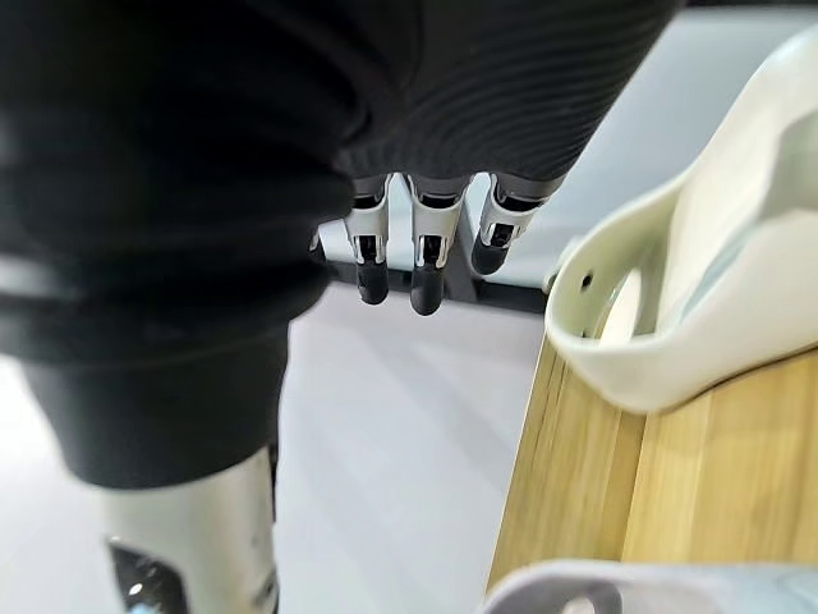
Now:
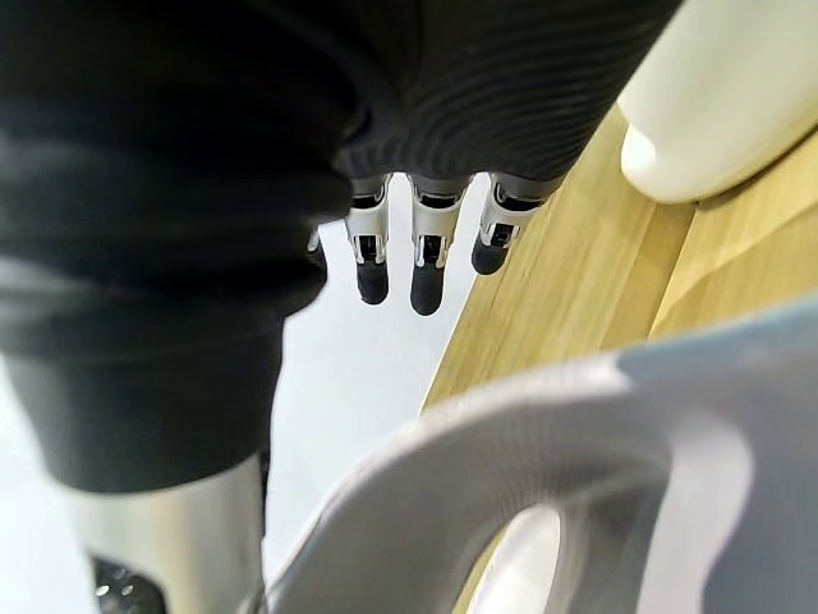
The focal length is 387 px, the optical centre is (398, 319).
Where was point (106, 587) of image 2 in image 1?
on the gripper
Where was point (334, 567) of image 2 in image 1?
out of view
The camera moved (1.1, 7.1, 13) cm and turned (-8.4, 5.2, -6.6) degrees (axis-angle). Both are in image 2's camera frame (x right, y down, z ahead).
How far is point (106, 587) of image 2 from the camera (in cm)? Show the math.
Same point in image 1: it moves with the camera, so can't triangulate
Depth: about 5.3 cm
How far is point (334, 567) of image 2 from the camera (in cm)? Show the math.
Same point in image 1: out of view, so can't triangulate
Depth: about 8.1 cm
